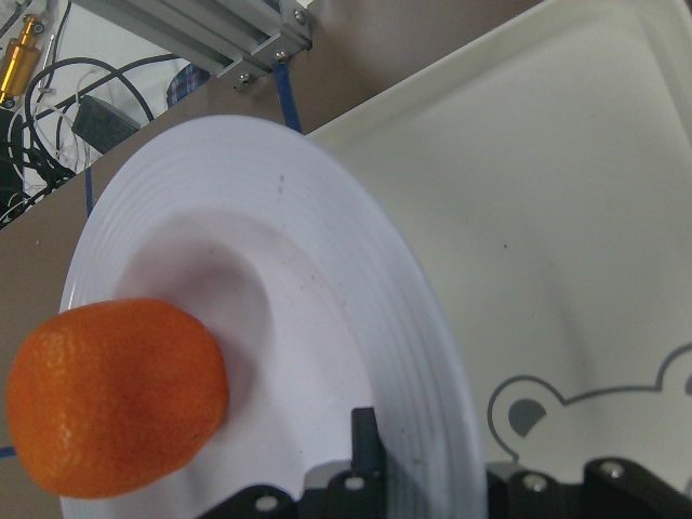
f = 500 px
Q1. How much more remote from the camera is the cream tray at <562, 194> than the orange at <114, 394>, in cm?
A1. 5.7 cm

Q2. am i right that the point at <314, 79> is further from camera than the point at <540, 451>
True or false?
A2. true

Q3. The white round plate at <324, 250> closer than 9 cm to the lens? True or false?
A3. false

Q4. which is deeper the point at <297, 82> or the point at <523, 403>
A4. the point at <297, 82>

